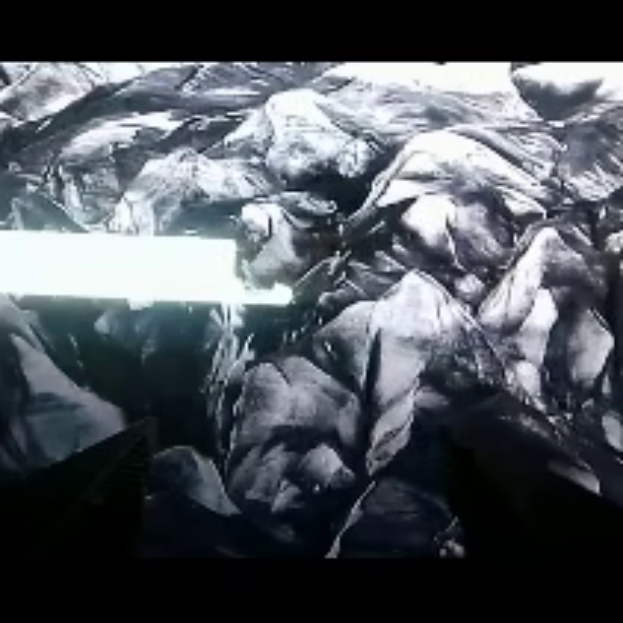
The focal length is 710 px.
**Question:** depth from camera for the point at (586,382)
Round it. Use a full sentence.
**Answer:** The point at (586,382) has a depth from the camera of 34 cm.

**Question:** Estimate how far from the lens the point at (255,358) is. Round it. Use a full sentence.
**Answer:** The distance from the camera to the point at (255,358) is 34 cm.

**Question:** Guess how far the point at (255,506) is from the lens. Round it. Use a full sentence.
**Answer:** From the viewpoint of this photo, the point at (255,506) is 36 cm away.

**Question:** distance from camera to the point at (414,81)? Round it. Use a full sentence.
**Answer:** The point at (414,81) has a depth from the camera of 31 cm.

